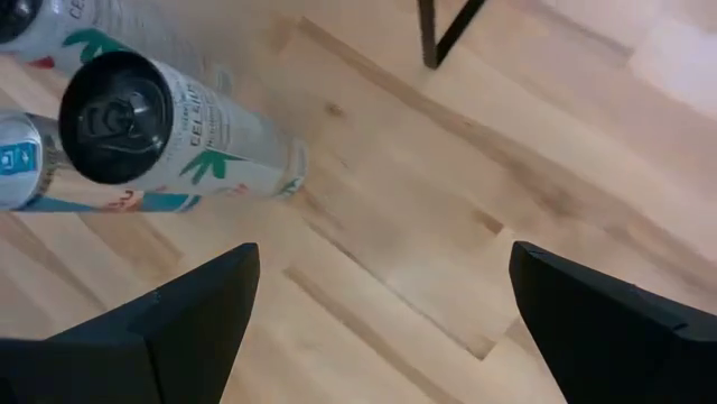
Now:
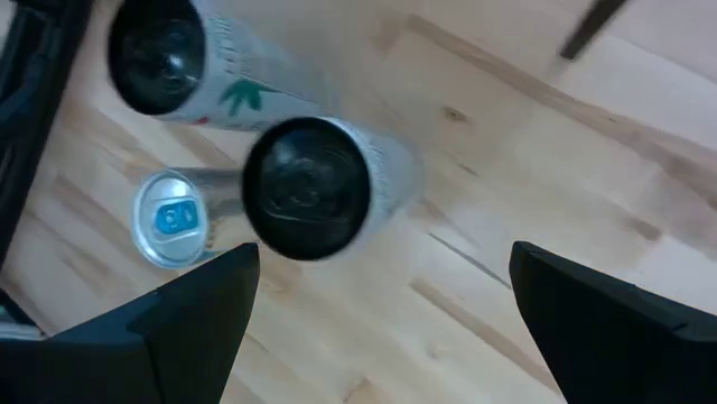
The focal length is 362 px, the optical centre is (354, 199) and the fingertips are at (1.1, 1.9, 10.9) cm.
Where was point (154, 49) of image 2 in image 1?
out of view
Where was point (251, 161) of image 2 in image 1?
[69, 92]
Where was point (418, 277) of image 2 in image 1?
[292, 265]
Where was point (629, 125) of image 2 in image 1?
[480, 128]
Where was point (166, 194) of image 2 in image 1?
[8, 135]
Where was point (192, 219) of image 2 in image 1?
[28, 161]
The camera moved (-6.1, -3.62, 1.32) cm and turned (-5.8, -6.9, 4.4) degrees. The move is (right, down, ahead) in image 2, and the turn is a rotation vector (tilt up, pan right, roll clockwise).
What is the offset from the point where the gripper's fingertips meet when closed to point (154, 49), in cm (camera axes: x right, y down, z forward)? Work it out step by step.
Same point in image 1: out of view, so can't triangulate
Depth by eye ≈ 15.4 cm
Right of the camera = (x - centre x) * depth / focal length = (154 - 354) * 15.4 / 362 = -8.5 cm
Down from the camera = (y - centre y) * depth / focal length = (49 - 199) * 15.4 / 362 = -6.4 cm
Offset = (right, down, depth) - fingertips = (-8.5, -6.4, 15.4) - (1.1, 1.9, 10.9) = (-9.6, -8.3, 4.5) cm
Between the fingers? no
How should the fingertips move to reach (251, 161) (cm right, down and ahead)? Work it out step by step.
Same point in image 1: (69, 92)
Lens distortion: small
Without the rotation = (69, 92) rotated by (5.8, 6.9, -4.4) degrees = (118, 81)
Disparity in x = 118 - 251 = -133 px
Pixels from centre = 118 - 354 = -236 px
Depth = (focal length * move right - pixels from centre * move ahead) / disparity = (362 * (-6.1) - (-236) * 1.32) / (-133) = (-2208.2 - (-311.52)) / (-133) = -1896.68 / (-133) = 14.3 cm
Right of the camera = (x - centre x) * depth / focal length = (251 - 354) * 14.3 / 362 = -4.1 cm
Down from the camera = (y - centre y) * depth / focal length = (161 - 199) * 14.3 / 362 = -1.5 cm
Offset = (right, down, depth) - fingertips = (-4.1, -1.5, 14.3) - (1.1, 1.9, 10.9) = (-5.2, -3.4, 3.4) cm
Between the fingers? no
